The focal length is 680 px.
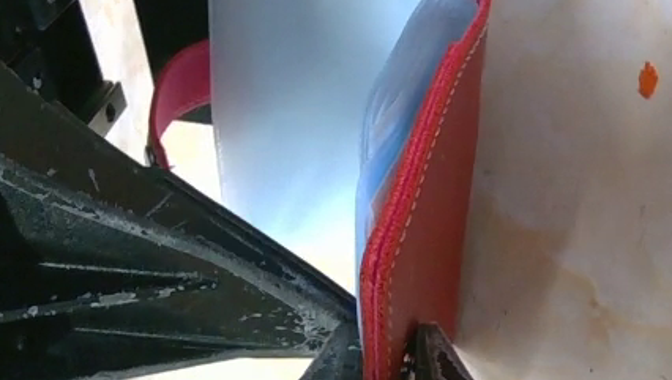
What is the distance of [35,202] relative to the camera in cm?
13.5

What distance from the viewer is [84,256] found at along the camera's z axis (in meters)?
0.143

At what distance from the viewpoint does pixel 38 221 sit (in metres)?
0.138

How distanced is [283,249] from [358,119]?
51 mm

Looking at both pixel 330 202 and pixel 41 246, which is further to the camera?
pixel 330 202

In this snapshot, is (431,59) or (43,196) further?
(431,59)

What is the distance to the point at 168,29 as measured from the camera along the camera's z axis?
0.662 ft

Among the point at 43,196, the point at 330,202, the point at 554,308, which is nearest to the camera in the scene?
the point at 43,196

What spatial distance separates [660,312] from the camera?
5.46 inches

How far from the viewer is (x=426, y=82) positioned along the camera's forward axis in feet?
0.471

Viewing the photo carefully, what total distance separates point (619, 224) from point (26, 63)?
0.451ft

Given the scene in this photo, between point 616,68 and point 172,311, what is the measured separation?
0.111m

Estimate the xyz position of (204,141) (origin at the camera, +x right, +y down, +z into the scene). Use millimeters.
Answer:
(-64, -24, 352)

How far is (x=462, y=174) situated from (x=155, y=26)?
0.329ft

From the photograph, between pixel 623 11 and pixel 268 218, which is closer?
pixel 623 11

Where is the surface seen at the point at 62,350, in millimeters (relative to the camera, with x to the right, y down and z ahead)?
(-61, 36, 158)

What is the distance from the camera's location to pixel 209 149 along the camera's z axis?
346 millimetres

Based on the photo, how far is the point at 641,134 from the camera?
0.468 ft

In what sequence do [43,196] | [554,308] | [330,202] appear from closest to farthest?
[43,196] → [554,308] → [330,202]

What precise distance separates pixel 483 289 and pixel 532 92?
5.5 cm

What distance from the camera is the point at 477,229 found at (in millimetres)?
187

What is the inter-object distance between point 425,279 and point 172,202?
0.052 meters

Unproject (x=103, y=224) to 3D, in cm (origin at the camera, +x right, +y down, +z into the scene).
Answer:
(-4.1, 0.6, 12.7)
